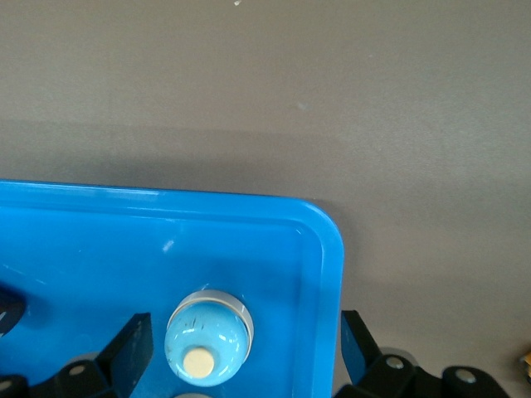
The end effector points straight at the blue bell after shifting 1.1 inches to the left and 1.5 inches down.
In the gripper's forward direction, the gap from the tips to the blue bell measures 1.7 inches.
